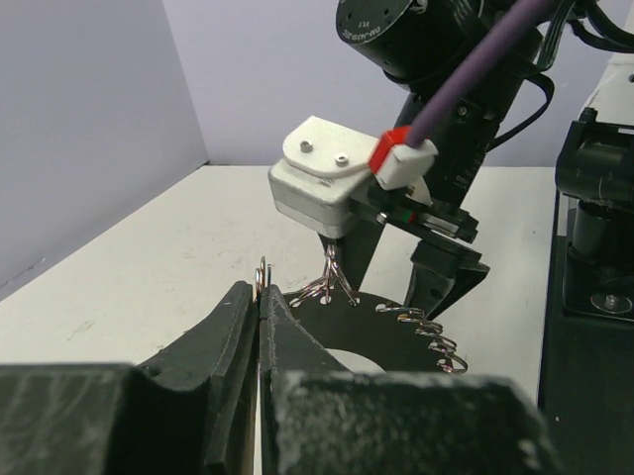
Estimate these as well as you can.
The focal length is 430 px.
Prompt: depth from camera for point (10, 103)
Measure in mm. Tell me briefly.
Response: Point (10, 103) is at a depth of 624 millimeters.

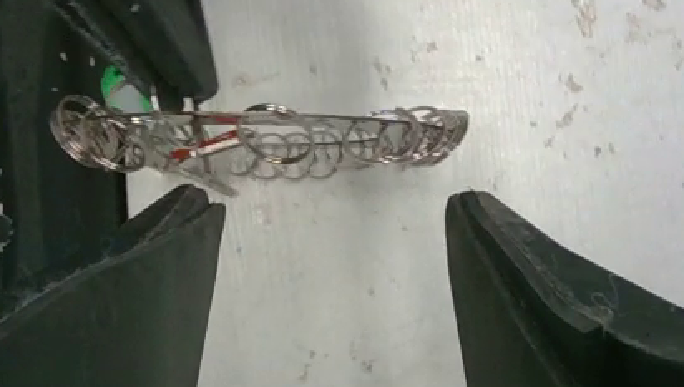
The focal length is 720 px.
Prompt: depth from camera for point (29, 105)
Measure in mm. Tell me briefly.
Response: Point (29, 105) is at a depth of 350 millimeters.

